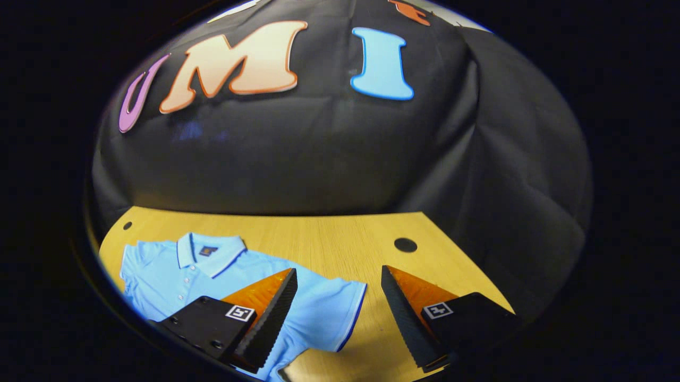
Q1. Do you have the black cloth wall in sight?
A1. Yes

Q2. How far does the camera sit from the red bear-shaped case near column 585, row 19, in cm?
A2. Red bear-shaped case not found

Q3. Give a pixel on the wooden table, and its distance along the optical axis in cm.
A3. column 319, row 233, 37.1 centimeters

